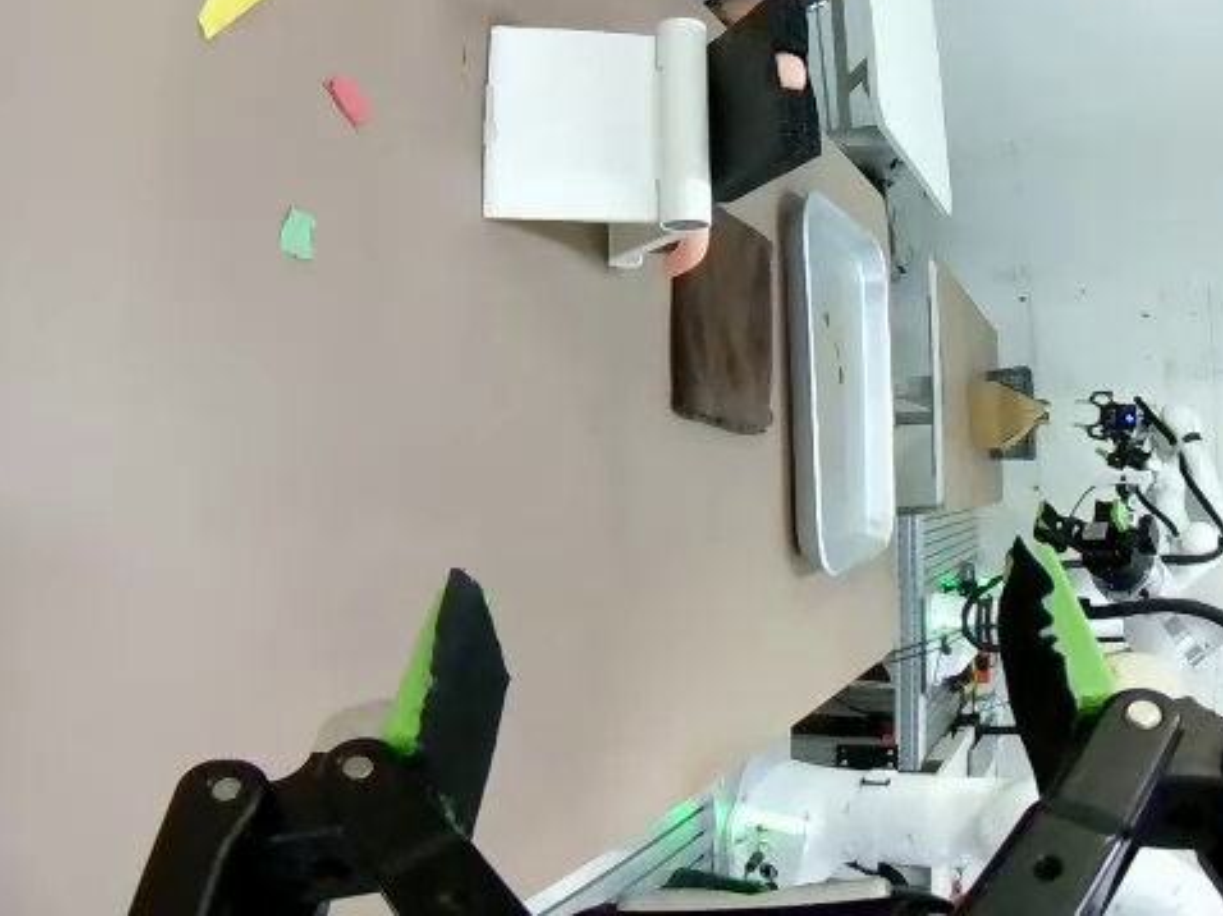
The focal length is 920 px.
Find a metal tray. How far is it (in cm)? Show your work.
Location: (835, 262)
Opposite edges: (834, 205), (847, 568)
Size in pixels = √((847 - 834)² + (568 - 205)²) = 363 px
Physical size ≈ 36.7 cm
Depth = focal length × physical size / size in pixels = 920 × 36.7 / 363 = 93.0 cm
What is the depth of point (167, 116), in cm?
26.4
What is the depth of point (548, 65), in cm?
44.6
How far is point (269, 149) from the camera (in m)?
0.31
